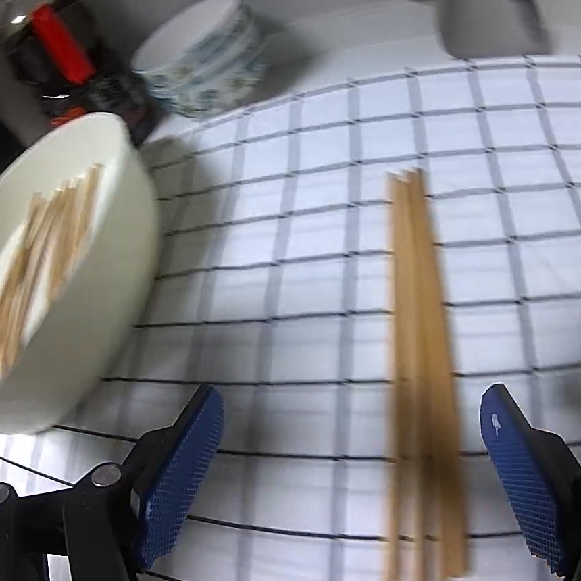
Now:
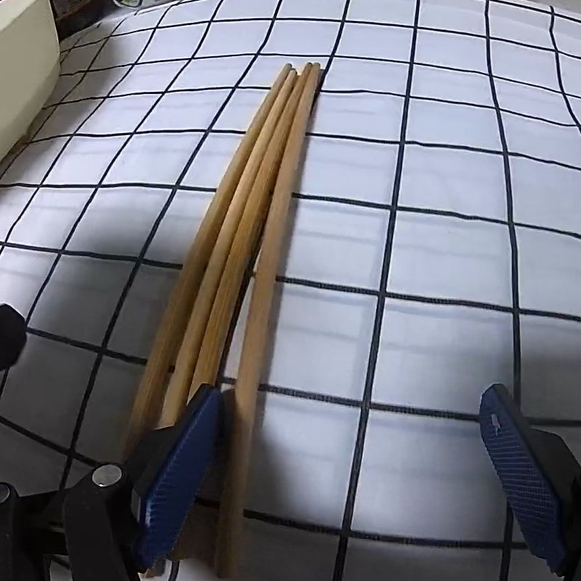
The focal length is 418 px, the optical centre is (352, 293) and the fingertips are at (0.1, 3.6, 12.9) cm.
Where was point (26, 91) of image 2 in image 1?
[146, 234]
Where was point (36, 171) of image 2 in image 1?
[186, 308]
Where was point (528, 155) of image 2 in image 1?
out of view
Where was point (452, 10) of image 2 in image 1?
[505, 83]
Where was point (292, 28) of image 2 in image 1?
[377, 130]
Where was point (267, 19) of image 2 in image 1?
[348, 122]
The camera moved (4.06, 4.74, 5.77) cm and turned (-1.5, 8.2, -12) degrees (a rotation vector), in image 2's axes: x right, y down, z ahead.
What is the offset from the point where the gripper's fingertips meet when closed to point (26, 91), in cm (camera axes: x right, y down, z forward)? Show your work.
In image 1: (146, 234)
Lens distortion: too large to triangulate
Depth ≈ 17.7 cm
Right of the camera ≈ -20.3 cm
Down from the camera ≈ -12.6 cm
Offset = (right, down, depth) - fingertips = (-20.3, -12.6, 17.7) - (0.1, 3.6, 12.9) = (-20.4, -16.2, 4.8) cm
If I closed now, would that point be between the fingertips? no
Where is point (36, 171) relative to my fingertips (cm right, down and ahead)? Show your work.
In image 1: (186, 308)
Lens distortion: too large to triangulate
Depth ≈ 18.1 cm
Right of the camera ≈ -18.2 cm
Down from the camera ≈ -7.1 cm
Offset = (right, down, depth) - fingertips = (-18.2, -7.1, 18.1) - (0.1, 3.6, 12.9) = (-18.3, -10.7, 5.2) cm
If I closed now, would that point be between the fingertips? no
